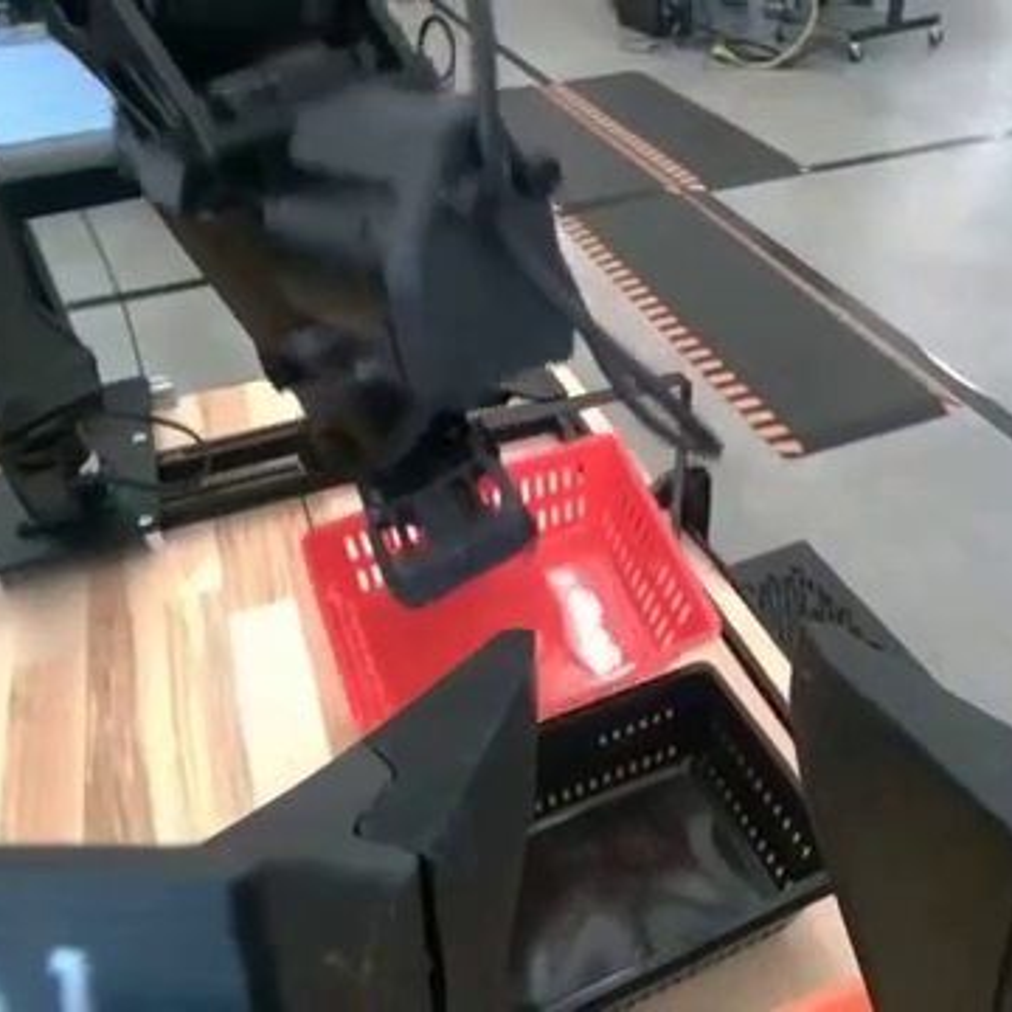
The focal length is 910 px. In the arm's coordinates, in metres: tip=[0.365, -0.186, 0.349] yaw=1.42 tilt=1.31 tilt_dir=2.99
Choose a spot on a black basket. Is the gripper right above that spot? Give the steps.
Black basket: at (650, 788)
Going straight down, the gripper lands: below the image
Error right in the image ≈ 0.016 m
Error up in the image ≈ 0.198 m
Image right, in the arm's axes = (cos(yaw), sin(yaw)) = (cos(1.42), sin(1.42)) = (0.150, 0.989)
Image up, in the arm's axes = (-sin(yaw), cos(yaw)) = (-0.989, 0.150)
Move = error right × image right + error up × image up = 0.016 × (0.150, 0.989) + 0.198 × (-0.989, 0.150) = (-0.193, 0.046) m
Goal = tip + move = (0.365, -0.186) + (-0.193, 0.046) = (0.172, -0.140) m
Length of the move = √((-0.193)² + 0.046²) = 0.198 m
Lined up (within 0.02 m)? 0.198 ≥ 0.02, so no
